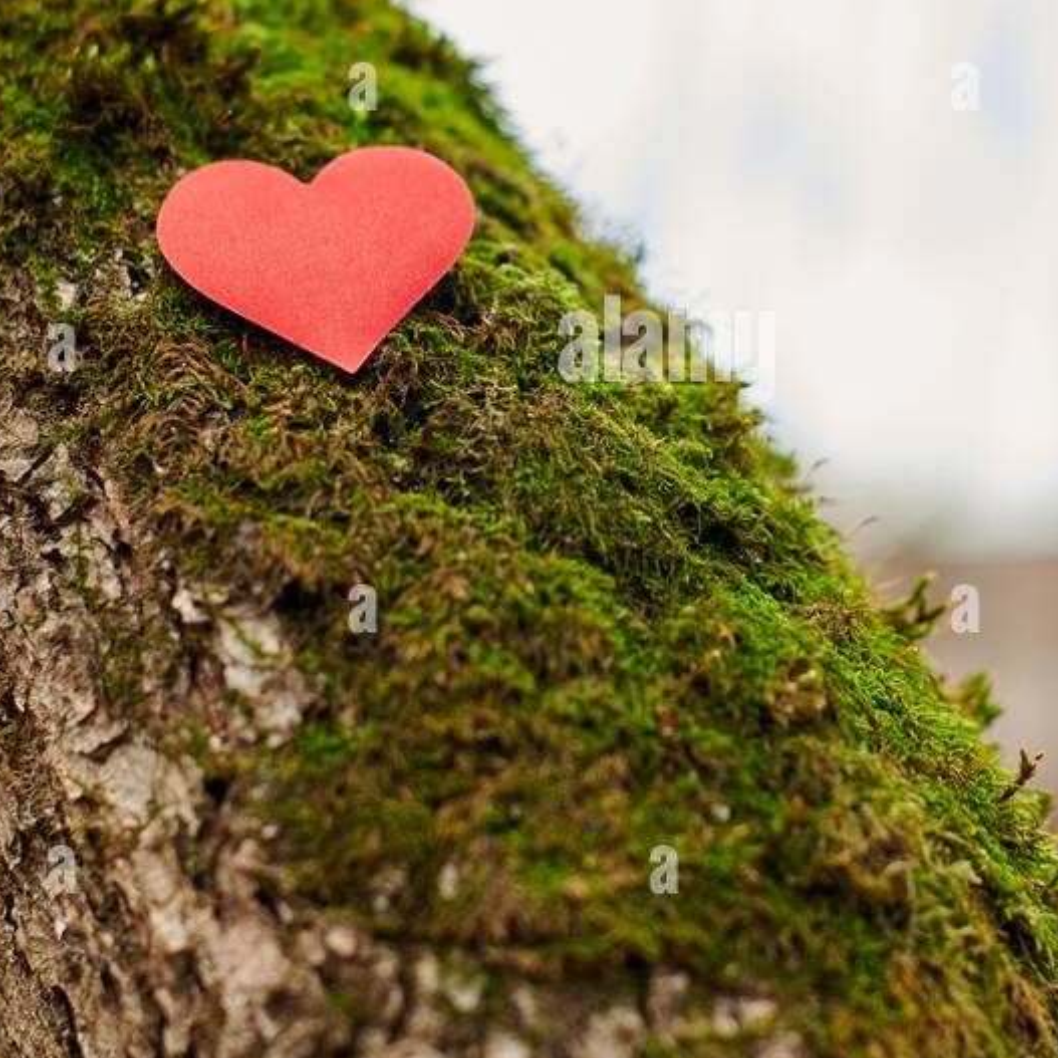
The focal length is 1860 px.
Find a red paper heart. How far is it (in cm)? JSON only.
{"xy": [320, 241], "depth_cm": 25.7}
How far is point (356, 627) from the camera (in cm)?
22.9
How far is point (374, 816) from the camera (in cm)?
21.7
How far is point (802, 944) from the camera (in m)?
0.21
